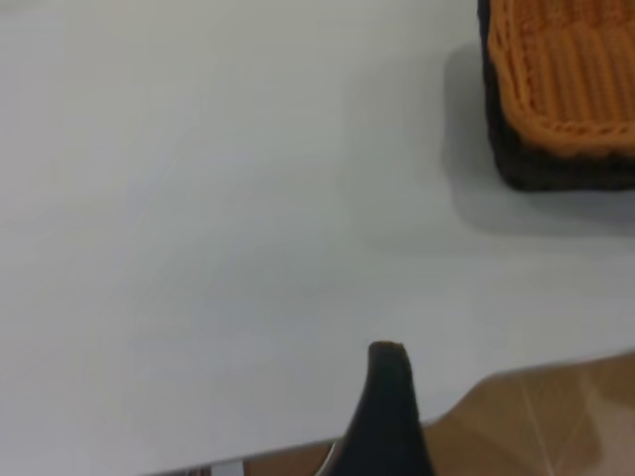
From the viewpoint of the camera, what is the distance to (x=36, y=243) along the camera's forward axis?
0.528 meters

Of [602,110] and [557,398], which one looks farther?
[557,398]

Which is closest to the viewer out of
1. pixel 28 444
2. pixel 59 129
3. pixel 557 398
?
pixel 28 444

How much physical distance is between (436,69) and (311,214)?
195 millimetres

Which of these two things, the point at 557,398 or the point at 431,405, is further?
the point at 557,398

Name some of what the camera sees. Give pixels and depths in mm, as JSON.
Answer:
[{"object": "brown basket", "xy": [570, 70], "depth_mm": 519}, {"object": "black basket", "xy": [556, 170], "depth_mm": 447}]

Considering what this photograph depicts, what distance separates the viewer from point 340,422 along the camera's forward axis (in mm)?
458

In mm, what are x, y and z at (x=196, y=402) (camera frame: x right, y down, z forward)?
(-98, 121, 468)

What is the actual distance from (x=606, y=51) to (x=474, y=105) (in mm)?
116

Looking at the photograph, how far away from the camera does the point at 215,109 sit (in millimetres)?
579

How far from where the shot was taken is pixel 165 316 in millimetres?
497

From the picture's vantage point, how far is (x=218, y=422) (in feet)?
1.513

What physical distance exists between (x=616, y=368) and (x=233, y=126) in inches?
38.57

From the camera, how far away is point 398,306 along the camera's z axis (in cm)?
49.3

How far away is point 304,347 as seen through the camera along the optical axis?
482mm

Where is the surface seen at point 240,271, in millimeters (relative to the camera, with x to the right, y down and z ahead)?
(-71, 22, 511)

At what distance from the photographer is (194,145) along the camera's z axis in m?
0.564

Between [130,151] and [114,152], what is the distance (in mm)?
15
